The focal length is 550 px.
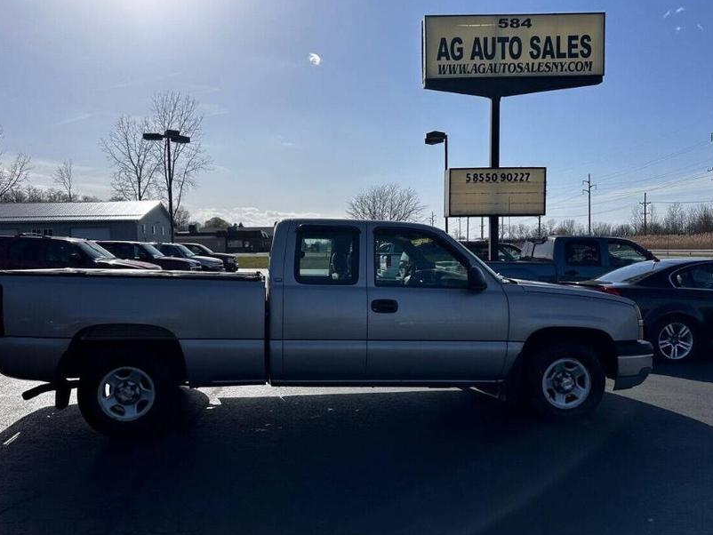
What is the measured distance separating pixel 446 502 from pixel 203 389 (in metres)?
3.84

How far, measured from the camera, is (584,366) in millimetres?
5385

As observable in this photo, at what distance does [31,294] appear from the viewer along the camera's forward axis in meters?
4.62

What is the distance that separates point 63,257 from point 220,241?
2318 inches

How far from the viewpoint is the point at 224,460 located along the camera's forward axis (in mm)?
4454

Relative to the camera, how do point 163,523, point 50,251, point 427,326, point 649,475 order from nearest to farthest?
point 163,523 < point 649,475 < point 427,326 < point 50,251

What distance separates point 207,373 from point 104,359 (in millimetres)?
902

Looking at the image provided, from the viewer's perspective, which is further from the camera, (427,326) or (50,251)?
(50,251)

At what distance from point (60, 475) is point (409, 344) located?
303 centimetres

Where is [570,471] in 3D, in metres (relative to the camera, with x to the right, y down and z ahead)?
(1.65, 1.58, 4.30)

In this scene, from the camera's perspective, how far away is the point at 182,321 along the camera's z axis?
475 cm

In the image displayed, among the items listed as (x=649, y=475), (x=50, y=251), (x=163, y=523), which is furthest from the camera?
(x=50, y=251)

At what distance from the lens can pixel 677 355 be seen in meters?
8.29

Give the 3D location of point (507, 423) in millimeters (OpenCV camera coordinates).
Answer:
(1484, 1542, 5479)

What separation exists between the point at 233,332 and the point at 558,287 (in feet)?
10.4

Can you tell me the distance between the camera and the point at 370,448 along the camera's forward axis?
4.77 m

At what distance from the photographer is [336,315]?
493cm

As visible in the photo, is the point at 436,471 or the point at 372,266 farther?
the point at 372,266

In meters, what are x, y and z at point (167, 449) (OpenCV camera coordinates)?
(-1.63, 1.57, 4.67)

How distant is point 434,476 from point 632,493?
1.38 m

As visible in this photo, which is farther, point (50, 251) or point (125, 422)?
point (50, 251)

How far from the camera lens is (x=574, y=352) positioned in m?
5.34

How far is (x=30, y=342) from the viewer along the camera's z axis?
4.65 m
